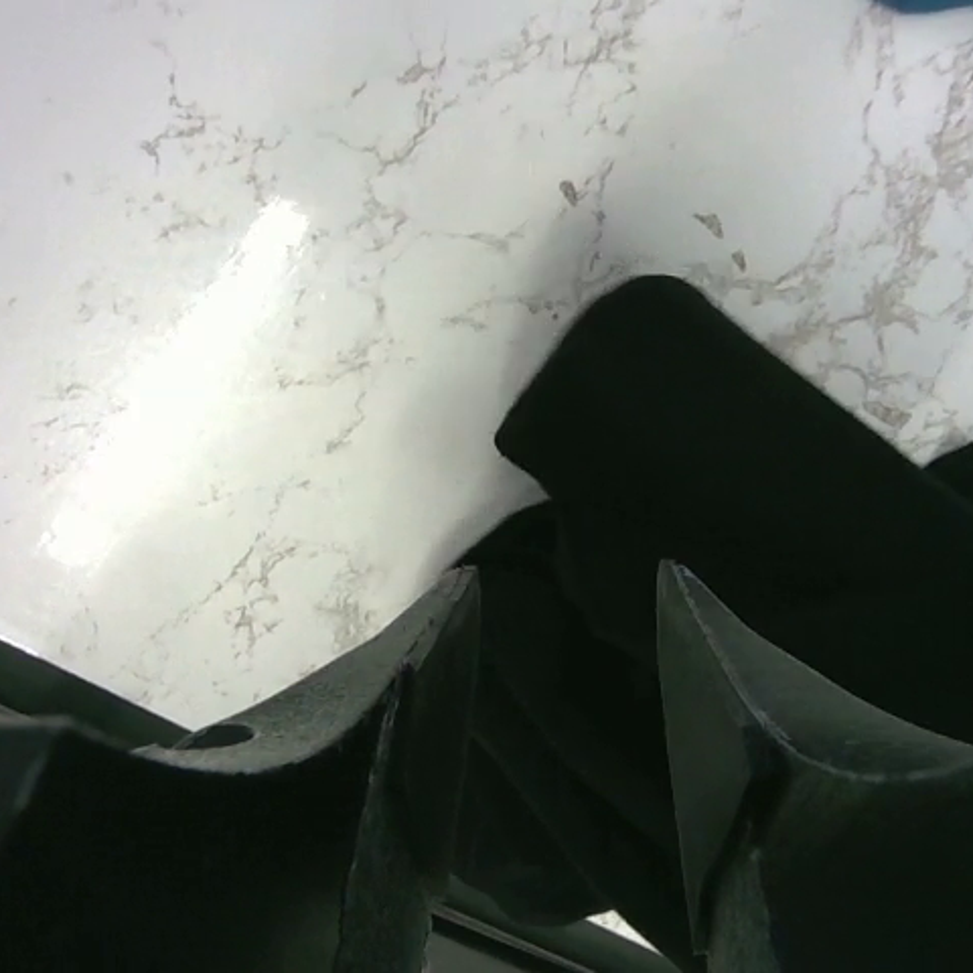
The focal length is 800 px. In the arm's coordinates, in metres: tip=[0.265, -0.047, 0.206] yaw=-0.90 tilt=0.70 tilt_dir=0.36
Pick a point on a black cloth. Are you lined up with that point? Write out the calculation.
Black cloth: at (671, 440)
Going straight down, the gripper lands at: (454, 436)
Gap right in the picture ≈ 0.083 m
Gap up in the picture ≈ 0.000 m
Picture right, in the arm's axes = (cos(yaw), sin(yaw)) = (cos(-0.90), sin(-0.90)) = (0.622, -0.783)
Picture up, in the arm's axes = (-sin(yaw), cos(yaw)) = (0.783, 0.622)
Move = gap right * picture right + gap up * picture up = 0.083 * (0.622, -0.783) + 0.000 * (0.783, 0.622) = (0.052, -0.065) m
Target = tip + move = (0.265, -0.047) + (0.052, -0.065) = (0.317, -0.112) m
Distance to move = sqrt(0.052^2 + (-0.065)^2) = 0.083 m
Lined up (within 0.02 m)? 0.083 >= 0.02, so no
